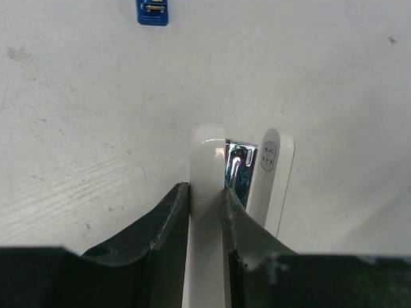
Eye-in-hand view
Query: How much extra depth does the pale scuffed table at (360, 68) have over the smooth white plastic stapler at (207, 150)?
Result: 25.4 cm
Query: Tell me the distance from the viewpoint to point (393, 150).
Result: 38.7 cm
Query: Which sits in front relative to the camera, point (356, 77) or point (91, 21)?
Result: point (91, 21)
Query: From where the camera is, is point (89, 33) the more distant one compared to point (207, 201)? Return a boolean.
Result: true
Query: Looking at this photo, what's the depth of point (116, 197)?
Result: 29.3 cm
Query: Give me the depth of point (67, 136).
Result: 29.0 cm
